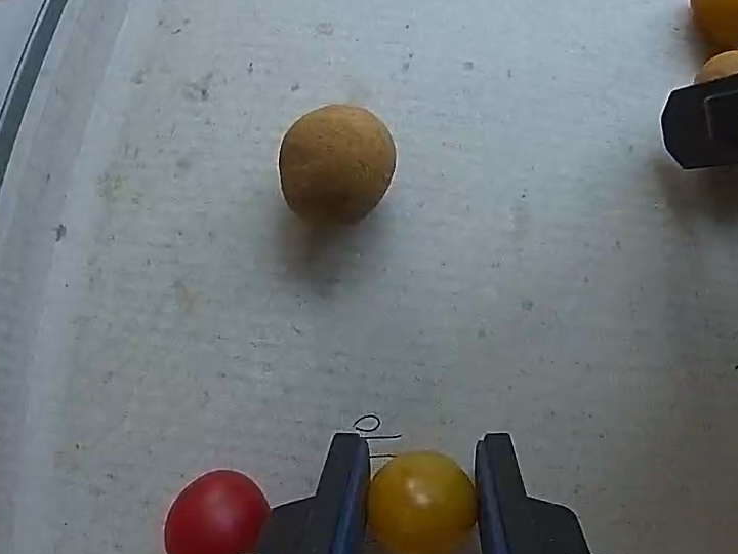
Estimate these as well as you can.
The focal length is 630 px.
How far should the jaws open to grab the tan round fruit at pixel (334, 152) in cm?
2.3 cm.
